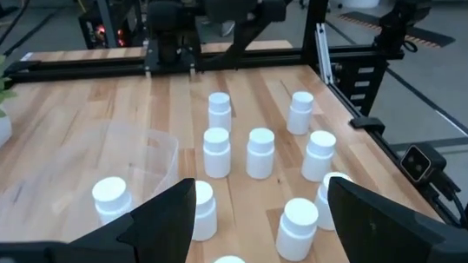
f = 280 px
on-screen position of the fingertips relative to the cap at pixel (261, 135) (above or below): below
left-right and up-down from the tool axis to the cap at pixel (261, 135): right 2 centimetres, down 7 centimetres
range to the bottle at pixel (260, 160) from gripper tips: 30 centimetres
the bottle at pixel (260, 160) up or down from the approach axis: down
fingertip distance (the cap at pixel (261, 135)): 29 centimetres
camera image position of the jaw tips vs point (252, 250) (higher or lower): higher
